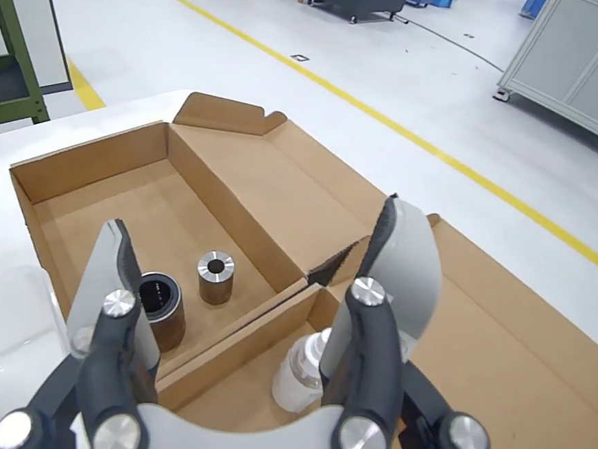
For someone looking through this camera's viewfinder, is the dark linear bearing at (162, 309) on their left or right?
Left.
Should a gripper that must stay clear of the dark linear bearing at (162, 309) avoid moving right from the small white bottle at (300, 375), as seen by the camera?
No.
